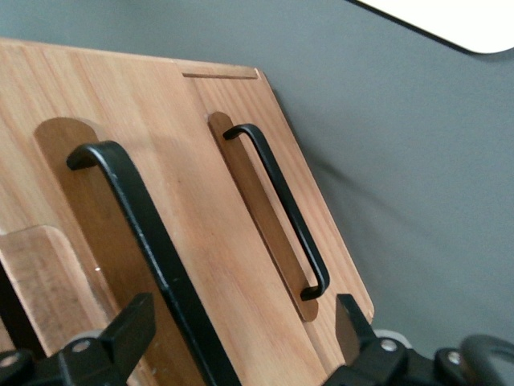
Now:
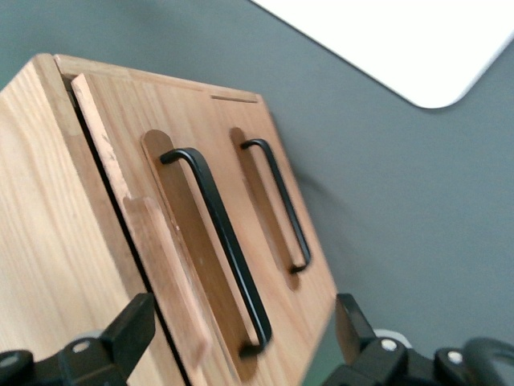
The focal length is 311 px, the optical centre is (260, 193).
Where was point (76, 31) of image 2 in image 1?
[64, 29]
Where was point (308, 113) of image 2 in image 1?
[318, 84]
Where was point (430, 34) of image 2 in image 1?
out of view
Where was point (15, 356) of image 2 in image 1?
on the gripper
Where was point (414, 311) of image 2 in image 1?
[481, 332]
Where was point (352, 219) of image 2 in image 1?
[387, 215]
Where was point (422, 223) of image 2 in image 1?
[485, 215]
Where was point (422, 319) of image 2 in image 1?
hidden
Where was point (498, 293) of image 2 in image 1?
out of view
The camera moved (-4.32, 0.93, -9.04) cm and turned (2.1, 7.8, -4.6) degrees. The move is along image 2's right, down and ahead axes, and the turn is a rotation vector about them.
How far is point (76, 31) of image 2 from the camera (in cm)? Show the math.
Match in image 1: (64, 29)
Lens distortion: small
Without the rotation = (64, 29) rotated by (-2.1, -7.8, 4.6) degrees = (19, 10)
Parallax in x = 19 - 76 = -57 px
Pixels from centre = 19 - 260 = -241 px
Depth = (focal length × move right - pixels from centre × move ahead) / parallax = (311 × (-4.32) - (-241) × (-9.04)) / (-57) = (-1343.52 - 2178.64) / (-57) = -3522.16 / (-57) = 61.8 cm
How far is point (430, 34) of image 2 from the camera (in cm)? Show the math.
Match in image 1: out of view, so can't triangulate
Estimated depth ≈ 36.9 cm
